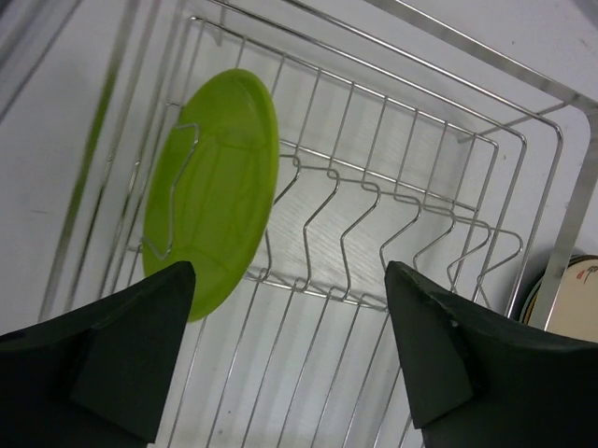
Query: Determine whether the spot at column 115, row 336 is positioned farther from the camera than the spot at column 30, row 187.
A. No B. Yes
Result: A
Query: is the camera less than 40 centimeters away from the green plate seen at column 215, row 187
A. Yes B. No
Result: A
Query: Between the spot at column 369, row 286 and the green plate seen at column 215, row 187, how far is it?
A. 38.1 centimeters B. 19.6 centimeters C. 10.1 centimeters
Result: B
